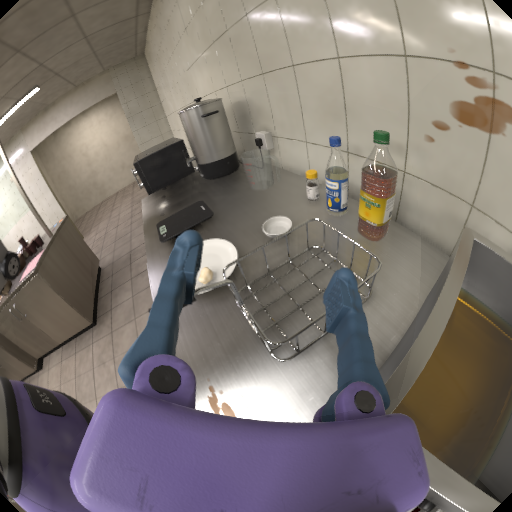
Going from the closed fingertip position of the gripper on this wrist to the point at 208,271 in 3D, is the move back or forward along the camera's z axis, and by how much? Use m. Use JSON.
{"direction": "forward", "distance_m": 0.368}

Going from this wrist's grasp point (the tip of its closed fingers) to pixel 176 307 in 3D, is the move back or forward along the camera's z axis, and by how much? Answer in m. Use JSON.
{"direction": "back", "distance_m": 0.058}

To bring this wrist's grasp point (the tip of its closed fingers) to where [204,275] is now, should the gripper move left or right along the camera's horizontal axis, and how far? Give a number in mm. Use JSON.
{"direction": "left", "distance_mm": 133}

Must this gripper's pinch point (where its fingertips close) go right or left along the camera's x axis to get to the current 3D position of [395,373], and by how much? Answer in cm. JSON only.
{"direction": "right", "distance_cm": 10.6}

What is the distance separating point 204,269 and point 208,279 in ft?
0.09

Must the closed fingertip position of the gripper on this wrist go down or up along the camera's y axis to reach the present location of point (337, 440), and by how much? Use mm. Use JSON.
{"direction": "down", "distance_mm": 33}

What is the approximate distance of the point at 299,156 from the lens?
0.78 m

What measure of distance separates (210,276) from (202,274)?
2.1cm

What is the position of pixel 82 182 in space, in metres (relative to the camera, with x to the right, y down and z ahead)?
(-5.119, -2.168, 4.439)

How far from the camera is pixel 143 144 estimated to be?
3.15 m

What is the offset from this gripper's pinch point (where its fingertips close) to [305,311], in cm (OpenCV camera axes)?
(9.2, 10.4, 27.1)

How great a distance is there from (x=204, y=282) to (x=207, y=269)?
0.108 feet

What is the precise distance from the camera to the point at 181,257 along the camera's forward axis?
104mm

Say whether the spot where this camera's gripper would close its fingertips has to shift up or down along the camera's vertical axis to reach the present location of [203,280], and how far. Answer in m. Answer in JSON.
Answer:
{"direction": "down", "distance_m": 0.051}

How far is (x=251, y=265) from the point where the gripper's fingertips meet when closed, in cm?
39.7

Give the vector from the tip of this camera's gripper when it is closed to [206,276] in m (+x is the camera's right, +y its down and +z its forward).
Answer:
(-0.128, 0.042, 0.363)

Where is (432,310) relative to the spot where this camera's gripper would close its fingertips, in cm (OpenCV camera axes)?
(16.6, 4.5, 1.5)

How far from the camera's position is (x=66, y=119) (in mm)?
2040

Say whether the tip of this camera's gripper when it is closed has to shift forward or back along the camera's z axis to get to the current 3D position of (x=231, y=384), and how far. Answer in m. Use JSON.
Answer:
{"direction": "forward", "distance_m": 0.194}

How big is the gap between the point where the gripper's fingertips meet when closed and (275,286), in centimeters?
34.1
